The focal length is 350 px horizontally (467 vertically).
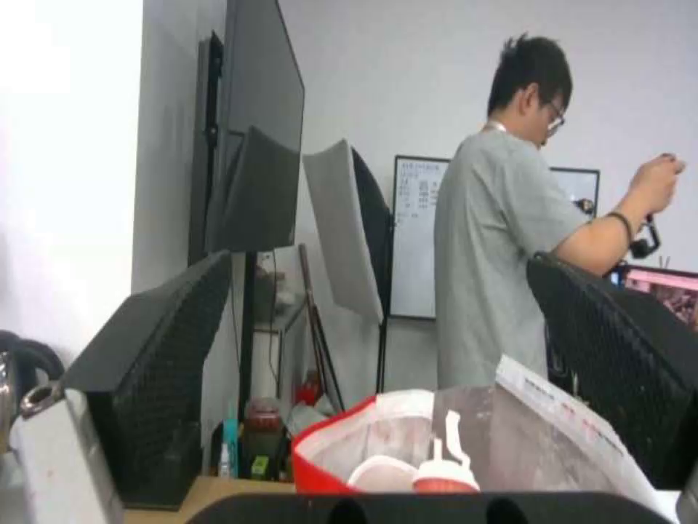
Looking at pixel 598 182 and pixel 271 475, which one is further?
pixel 598 182

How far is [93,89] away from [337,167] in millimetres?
1036

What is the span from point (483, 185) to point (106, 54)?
93.8cm

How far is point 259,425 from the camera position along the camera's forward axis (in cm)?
133.7

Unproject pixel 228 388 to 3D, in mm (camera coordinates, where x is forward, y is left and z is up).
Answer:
(1330, 480, -358)

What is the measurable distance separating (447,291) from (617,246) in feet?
1.36

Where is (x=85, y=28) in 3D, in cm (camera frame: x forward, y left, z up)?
(76.4, 60.1, 39.6)

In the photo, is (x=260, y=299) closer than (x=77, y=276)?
No

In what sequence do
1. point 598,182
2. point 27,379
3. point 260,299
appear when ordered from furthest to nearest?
point 598,182, point 260,299, point 27,379

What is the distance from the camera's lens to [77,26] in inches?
30.07

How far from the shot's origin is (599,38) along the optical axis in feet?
8.66

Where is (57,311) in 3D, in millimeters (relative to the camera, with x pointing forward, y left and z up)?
(785, 681, -80)

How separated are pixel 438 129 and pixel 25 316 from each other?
260.2 centimetres

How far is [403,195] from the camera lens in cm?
265.8

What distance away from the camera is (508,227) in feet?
3.00

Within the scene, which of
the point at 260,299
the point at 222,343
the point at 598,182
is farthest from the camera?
the point at 598,182

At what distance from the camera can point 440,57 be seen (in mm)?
2765

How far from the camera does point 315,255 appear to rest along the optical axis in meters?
2.96

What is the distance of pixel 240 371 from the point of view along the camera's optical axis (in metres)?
1.43

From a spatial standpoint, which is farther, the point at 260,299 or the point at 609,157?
the point at 609,157

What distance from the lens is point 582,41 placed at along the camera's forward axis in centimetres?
265.3

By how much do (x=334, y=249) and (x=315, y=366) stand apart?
139.8cm

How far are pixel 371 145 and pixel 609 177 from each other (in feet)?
6.00
